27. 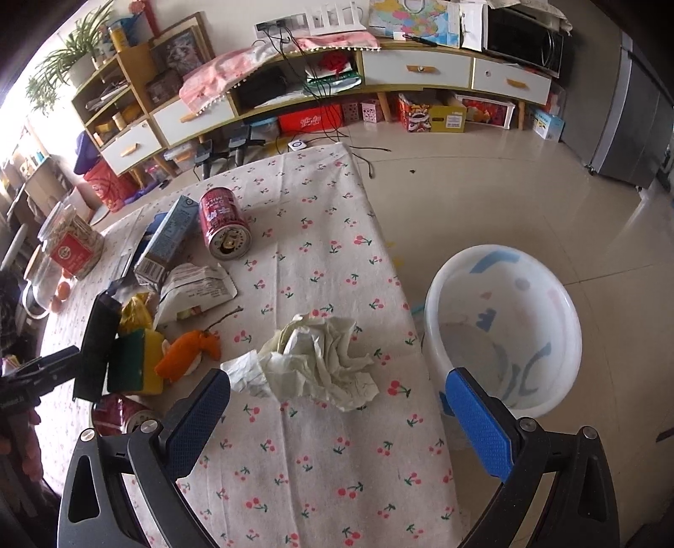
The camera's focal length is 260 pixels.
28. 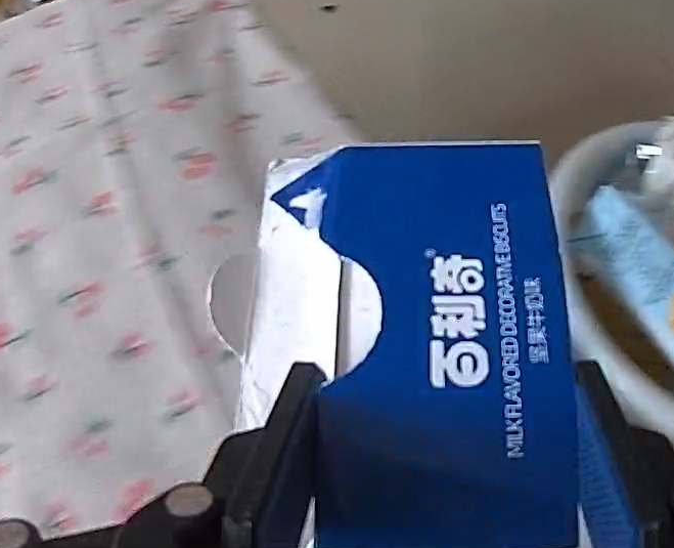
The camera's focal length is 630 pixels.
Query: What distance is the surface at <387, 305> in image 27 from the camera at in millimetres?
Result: 225
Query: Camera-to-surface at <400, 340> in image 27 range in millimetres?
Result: 208
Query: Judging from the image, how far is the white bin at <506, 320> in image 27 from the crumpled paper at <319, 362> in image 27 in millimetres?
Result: 295
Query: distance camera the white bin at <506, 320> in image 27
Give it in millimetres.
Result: 319
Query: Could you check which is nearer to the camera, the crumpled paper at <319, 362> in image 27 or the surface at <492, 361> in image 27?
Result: crumpled paper at <319, 362> in image 27
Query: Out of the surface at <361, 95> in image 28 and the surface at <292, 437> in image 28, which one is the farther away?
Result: surface at <361, 95> in image 28
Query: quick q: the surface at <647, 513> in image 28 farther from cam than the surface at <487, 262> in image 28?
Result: No
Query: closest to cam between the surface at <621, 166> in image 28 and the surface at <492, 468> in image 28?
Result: surface at <492, 468> in image 28
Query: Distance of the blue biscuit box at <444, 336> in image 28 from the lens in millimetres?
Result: 114
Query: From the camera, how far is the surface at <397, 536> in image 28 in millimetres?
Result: 102
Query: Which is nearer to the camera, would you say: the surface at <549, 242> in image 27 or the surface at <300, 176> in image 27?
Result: surface at <300, 176> in image 27
